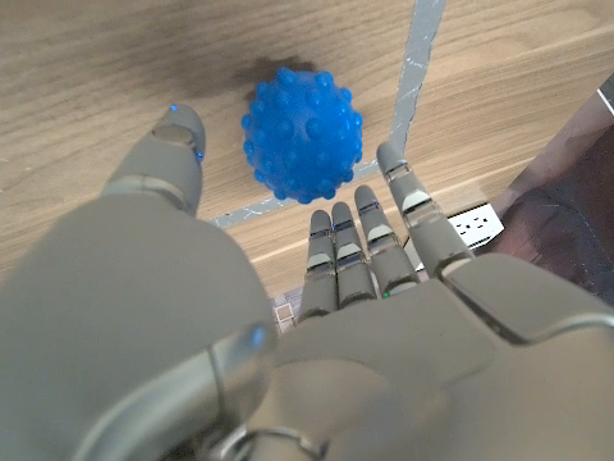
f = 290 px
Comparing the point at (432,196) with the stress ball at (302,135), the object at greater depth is the point at (432,196).
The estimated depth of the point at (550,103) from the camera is 25.1 cm.
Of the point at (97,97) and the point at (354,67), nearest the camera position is the point at (97,97).
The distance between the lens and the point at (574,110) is 27.6 cm.
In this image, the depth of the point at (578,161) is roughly 47.7 cm.
